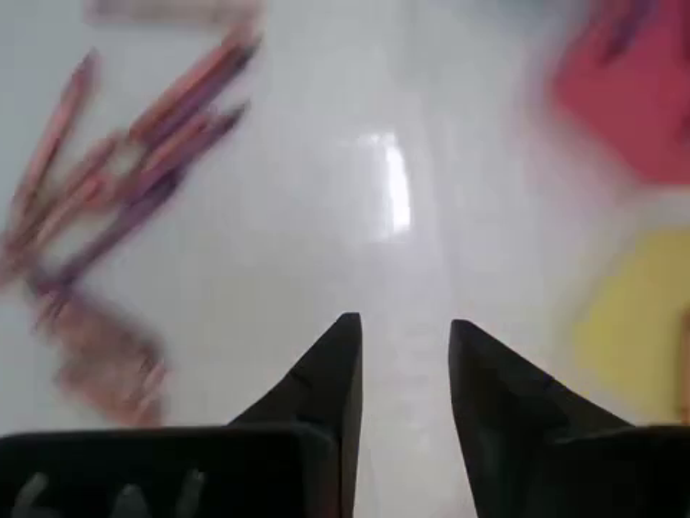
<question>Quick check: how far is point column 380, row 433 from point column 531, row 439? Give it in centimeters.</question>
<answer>Around 22.1 cm, point to point.</answer>
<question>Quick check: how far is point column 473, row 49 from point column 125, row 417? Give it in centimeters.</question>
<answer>Around 31.1 cm, point to point.</answer>
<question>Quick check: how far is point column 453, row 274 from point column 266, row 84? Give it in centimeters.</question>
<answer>Around 15.8 cm, point to point.</answer>
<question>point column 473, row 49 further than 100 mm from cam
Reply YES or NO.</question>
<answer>YES</answer>
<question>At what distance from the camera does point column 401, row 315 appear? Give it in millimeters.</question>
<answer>It's 274 mm away.</answer>
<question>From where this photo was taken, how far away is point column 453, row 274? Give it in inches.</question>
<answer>Point column 453, row 274 sits about 11.0 in away.</answer>
